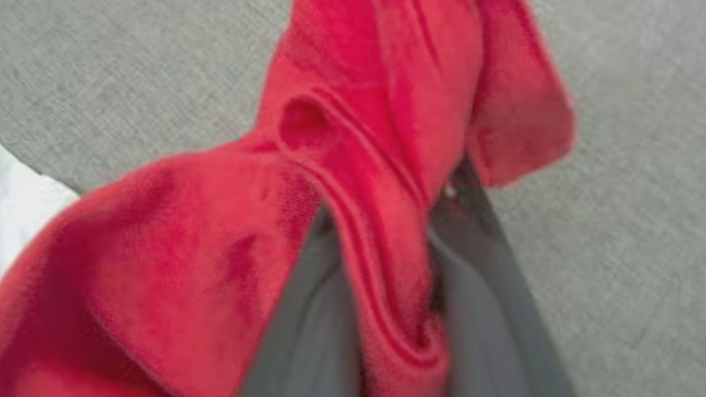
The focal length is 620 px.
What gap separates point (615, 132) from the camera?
23.0cm

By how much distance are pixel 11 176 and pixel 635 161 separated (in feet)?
0.755

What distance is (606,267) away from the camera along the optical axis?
0.216m

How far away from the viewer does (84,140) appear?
0.235 m

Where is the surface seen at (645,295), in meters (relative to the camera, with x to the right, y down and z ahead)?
(0.103, 0.034, 0.213)

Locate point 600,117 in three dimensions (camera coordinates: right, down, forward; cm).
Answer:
(9.8, -3.1, 23.1)

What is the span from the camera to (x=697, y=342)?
20.9 cm

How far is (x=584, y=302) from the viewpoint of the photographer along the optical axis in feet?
0.699

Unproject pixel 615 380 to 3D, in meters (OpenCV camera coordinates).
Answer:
(0.088, 0.060, 0.206)

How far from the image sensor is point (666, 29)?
0.246 meters

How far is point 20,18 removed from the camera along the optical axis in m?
0.250

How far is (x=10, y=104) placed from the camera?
0.789ft

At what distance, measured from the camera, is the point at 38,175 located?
0.230 meters
